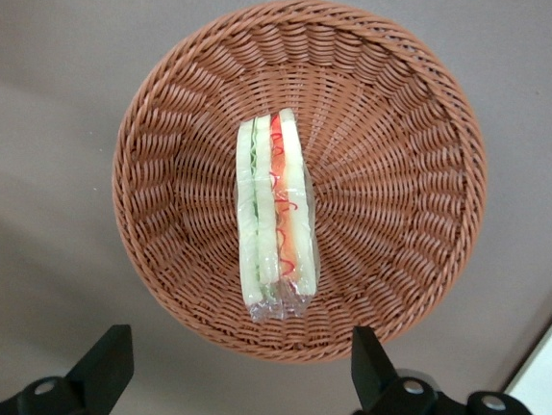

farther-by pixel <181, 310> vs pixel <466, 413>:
0.227 m
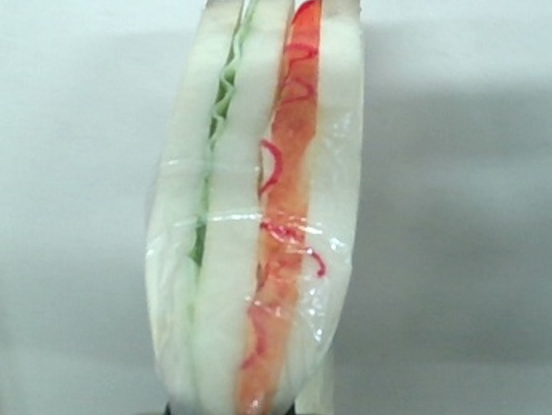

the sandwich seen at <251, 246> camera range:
0.129 m
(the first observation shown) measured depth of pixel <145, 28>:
0.316 m
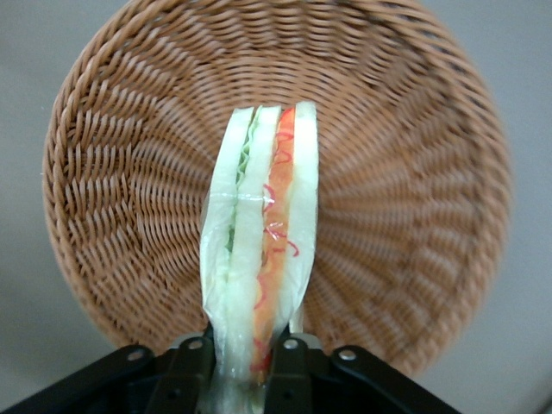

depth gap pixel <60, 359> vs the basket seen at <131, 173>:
0.060 m
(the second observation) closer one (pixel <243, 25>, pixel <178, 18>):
pixel <243, 25>
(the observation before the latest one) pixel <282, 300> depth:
0.126 m
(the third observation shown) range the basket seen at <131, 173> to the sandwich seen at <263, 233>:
0.157 m
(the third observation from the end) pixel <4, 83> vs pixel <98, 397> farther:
pixel <4, 83>
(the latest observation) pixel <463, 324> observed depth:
0.208 m
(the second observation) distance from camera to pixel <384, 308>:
0.285 m
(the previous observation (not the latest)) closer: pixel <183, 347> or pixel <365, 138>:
pixel <183, 347>
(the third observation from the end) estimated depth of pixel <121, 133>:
0.286 m
